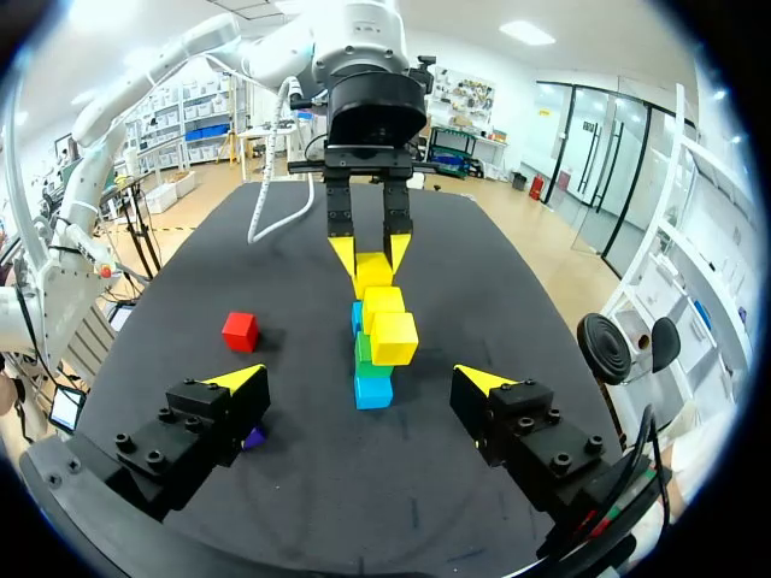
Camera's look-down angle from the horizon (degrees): 41 deg
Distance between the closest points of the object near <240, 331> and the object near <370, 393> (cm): 12 cm
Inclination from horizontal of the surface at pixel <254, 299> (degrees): 0 deg
